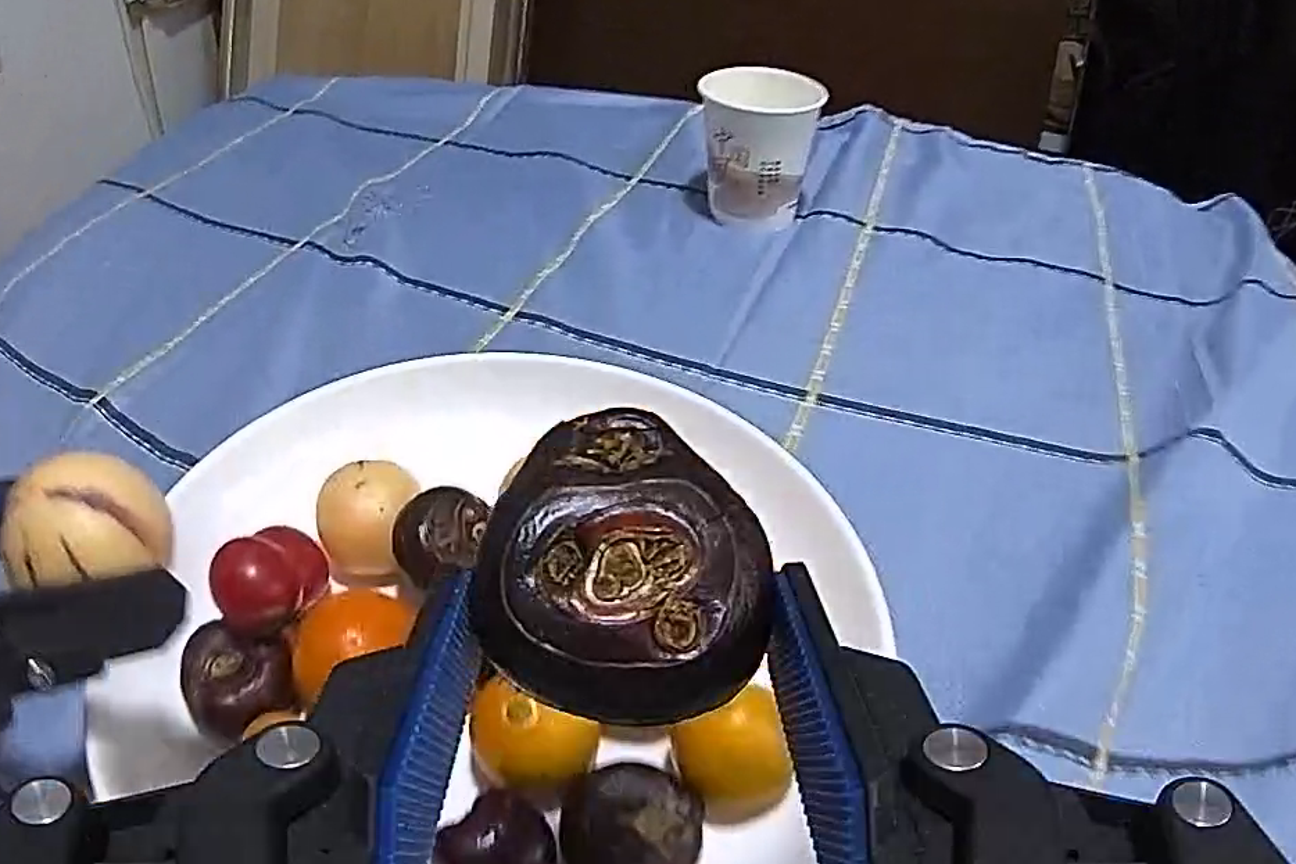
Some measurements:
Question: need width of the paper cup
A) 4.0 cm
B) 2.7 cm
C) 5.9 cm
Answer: C)

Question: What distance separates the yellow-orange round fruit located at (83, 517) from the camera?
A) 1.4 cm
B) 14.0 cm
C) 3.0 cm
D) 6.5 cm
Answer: B)

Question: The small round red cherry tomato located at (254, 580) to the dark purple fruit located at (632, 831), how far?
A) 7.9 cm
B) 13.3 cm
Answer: B)

